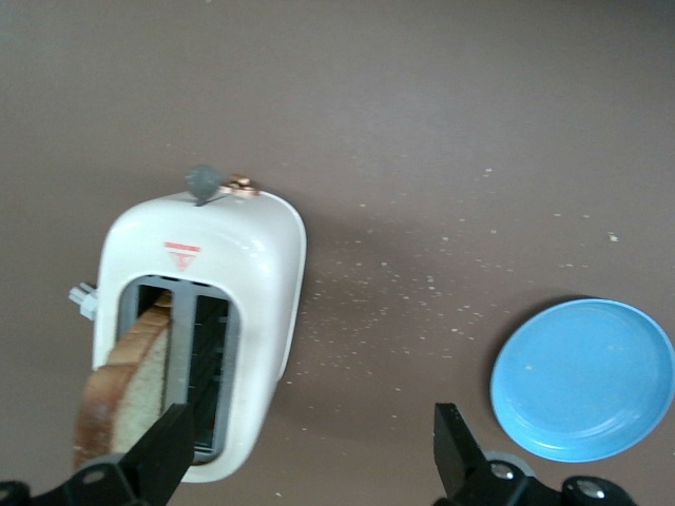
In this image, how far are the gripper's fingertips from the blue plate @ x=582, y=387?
From the fingertips, the distance to the blue plate comes to 0.425 metres.
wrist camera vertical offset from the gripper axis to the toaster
Seen from the wrist camera, the toaster sits off the gripper axis vertically, at 0.061 metres up.
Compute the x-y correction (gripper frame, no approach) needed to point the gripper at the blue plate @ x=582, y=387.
The alignment correction needed for the blue plate @ x=582, y=387 in the gripper's frame is 0.287 metres right and 0.113 metres down.
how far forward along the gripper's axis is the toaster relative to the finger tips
The remaining forward travel before the fingers are even with the toaster is 0.116 metres.
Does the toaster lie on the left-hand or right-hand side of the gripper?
With the gripper as reference, the toaster sits to the left.
